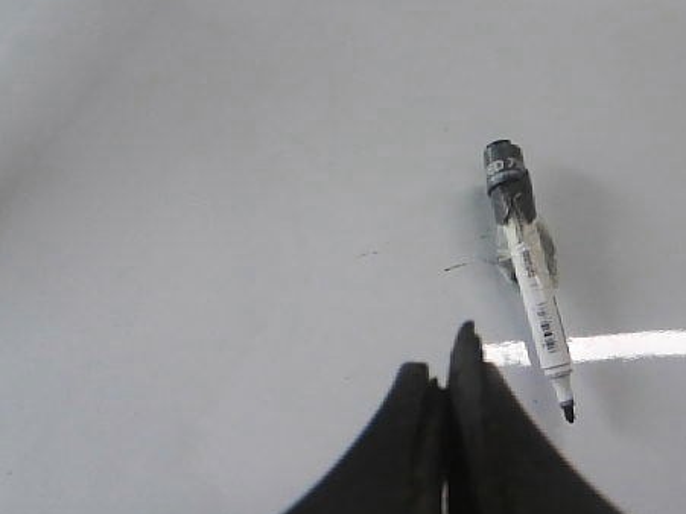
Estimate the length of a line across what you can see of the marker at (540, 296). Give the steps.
True size ≈ 13.7 cm
Edge pixels: (498, 140), (574, 419)
Apparent size = √((574 - 498)² + (419 - 140)²) = 289 px
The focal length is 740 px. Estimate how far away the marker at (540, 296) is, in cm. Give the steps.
Distance from the camera = focal length · true size / apparent size = 740 · 13.7 / 289 = 35.1 cm
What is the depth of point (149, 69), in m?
0.405
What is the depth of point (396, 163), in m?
0.393
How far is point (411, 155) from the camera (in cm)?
39.4
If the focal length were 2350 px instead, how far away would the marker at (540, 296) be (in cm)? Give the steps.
Distance from the camera = focal length · true size / apparent size = 2350 · 13.7 / 289 = 111.4 cm
